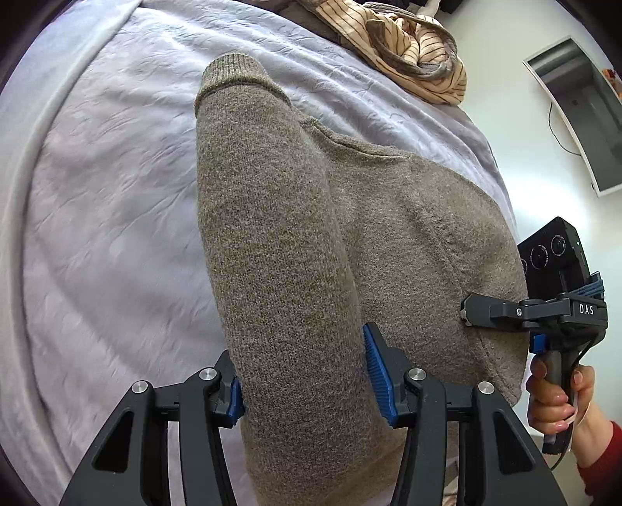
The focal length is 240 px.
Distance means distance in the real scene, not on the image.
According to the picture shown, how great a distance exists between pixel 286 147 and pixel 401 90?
1.320 feet

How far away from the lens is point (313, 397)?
83mm

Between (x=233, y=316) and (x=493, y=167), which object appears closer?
(x=233, y=316)

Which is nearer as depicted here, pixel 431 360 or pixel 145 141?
pixel 431 360

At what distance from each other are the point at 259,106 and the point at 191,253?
0.155 metres

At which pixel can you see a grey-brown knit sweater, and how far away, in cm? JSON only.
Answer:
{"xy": [408, 233], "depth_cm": 17.9}

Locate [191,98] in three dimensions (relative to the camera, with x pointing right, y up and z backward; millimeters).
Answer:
(-153, 209, -221)

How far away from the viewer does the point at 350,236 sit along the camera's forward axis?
183mm

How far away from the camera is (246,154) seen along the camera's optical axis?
0.101m

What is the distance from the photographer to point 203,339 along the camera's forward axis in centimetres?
20.1

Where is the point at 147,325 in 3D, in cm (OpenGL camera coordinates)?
(-15.5, -5.8, -18.0)

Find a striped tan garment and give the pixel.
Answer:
(404,47)

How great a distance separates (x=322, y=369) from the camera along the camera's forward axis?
0.087 meters

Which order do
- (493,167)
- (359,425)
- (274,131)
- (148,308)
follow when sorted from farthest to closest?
(493,167)
(148,308)
(274,131)
(359,425)

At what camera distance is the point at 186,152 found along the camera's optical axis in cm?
21.5

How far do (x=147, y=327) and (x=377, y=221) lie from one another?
22.8cm

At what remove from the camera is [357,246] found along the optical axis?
18.0 cm

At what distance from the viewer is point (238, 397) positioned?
0.075 m

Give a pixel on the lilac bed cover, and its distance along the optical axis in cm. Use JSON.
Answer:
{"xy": [109, 218], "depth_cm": 17.5}

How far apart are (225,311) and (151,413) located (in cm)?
5.1
